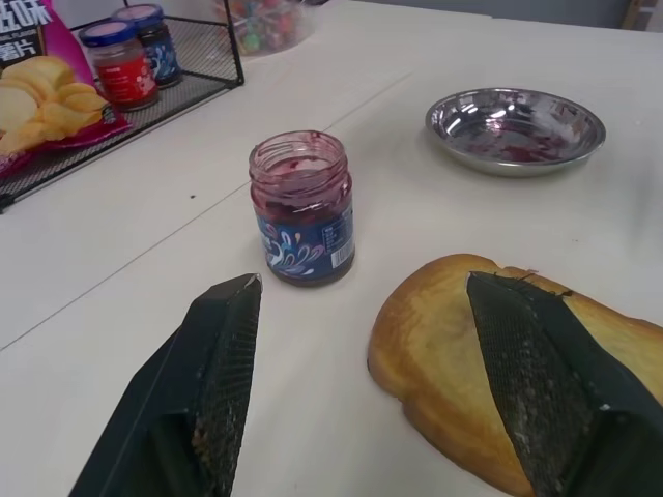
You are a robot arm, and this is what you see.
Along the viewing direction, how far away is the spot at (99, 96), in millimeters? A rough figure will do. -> 382 mm
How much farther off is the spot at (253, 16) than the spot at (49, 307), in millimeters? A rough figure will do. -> 287 mm
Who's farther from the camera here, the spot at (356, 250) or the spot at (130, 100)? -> The spot at (130, 100)
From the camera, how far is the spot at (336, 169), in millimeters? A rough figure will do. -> 209 mm
